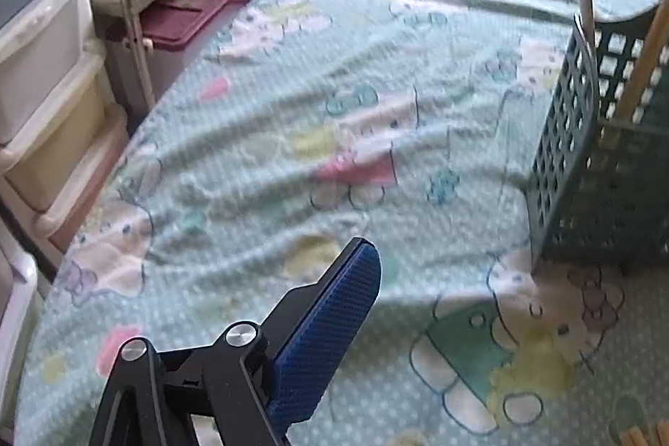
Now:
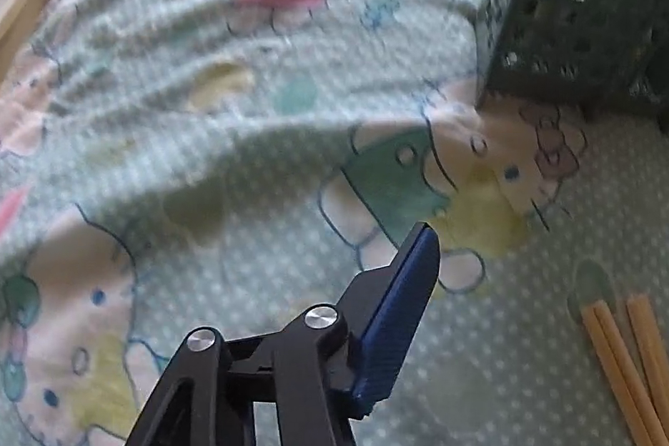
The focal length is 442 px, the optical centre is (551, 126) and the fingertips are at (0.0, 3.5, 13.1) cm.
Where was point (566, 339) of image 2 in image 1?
out of view
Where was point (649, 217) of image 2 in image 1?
out of view
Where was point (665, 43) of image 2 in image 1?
out of view
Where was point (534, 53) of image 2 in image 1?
[580, 232]
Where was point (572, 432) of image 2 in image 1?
out of view
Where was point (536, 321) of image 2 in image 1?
[584, 445]
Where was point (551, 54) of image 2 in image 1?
[593, 231]
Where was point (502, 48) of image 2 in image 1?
[553, 231]
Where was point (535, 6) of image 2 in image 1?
[578, 201]
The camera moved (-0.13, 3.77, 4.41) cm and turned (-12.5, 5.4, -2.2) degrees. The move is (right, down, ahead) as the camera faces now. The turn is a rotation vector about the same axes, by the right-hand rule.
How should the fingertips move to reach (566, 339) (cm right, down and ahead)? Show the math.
Match in image 1: out of view, so can't triangulate
Depth by eye ≈ 15.2 cm
Right of the camera ≈ 0.6 cm
Down from the camera ≈ 8.0 cm
From the fingertips = (right, down, depth) − fingertips = (0.6, 8.0, 15.2) − (0.0, 3.5, 13.1) = (0.6, 4.5, 2.1) cm
If I closed now, would that point be between the fingertips? no
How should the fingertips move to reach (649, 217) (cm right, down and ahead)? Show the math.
Match in image 1: out of view, so can't triangulate
Depth by eye ≈ 20.0 cm
Right of the camera ≈ 4.6 cm
Down from the camera ≈ 4.3 cm
From the fingertips = (right, down, depth) − fingertips = (4.6, 4.3, 20.0) − (0.0, 3.5, 13.1) = (4.6, 0.8, 6.9) cm
If I closed now, would that point be between the fingertips? no
